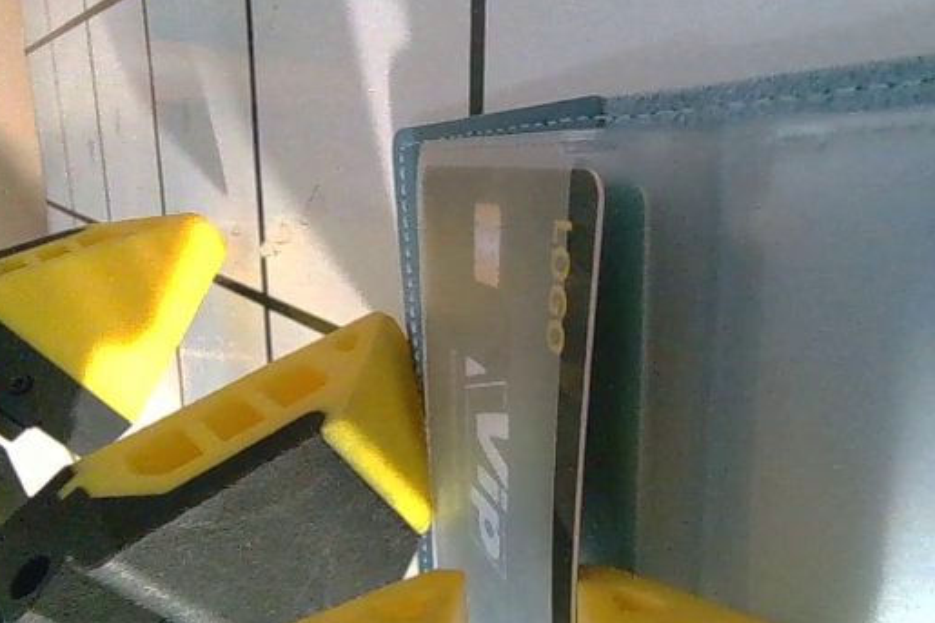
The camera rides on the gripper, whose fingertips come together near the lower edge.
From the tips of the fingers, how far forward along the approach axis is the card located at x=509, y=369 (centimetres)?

about 1.8 cm

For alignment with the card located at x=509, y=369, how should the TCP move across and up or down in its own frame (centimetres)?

left: 0.1 cm / up: 2.5 cm

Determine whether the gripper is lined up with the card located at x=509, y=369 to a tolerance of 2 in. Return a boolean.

true

